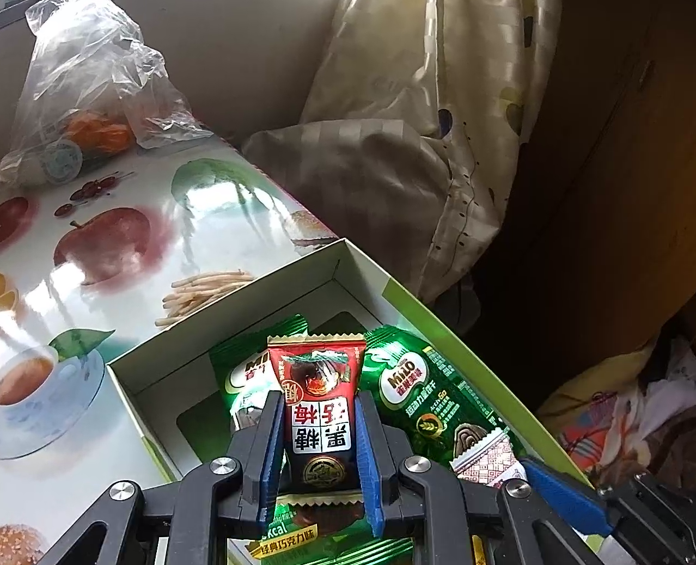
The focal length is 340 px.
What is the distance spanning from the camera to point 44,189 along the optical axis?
0.734 ft

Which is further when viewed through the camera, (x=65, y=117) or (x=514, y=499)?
(x=65, y=117)

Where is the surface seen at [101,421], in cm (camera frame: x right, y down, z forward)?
(-12.4, 6.8, 12.4)

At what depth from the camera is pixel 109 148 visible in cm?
25.9

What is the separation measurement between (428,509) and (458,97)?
0.48m

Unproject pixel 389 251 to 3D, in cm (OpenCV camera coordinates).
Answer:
(6.2, -4.8, 50.5)

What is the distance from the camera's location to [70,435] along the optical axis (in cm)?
11.3

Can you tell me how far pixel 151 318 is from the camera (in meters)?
0.17

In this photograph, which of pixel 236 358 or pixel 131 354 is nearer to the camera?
pixel 131 354

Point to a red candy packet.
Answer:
(318, 387)

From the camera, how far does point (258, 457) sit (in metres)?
0.08

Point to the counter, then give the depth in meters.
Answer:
(46, 257), 0.177 meters

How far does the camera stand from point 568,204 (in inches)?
24.15

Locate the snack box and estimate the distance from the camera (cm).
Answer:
[362,262], 19.5 cm

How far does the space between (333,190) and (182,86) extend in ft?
0.90

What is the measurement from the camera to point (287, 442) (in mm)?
102

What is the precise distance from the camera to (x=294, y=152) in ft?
1.58

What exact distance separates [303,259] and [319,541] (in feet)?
0.45

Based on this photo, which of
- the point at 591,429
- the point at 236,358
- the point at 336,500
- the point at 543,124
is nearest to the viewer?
the point at 336,500

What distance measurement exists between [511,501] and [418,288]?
1.441 feet
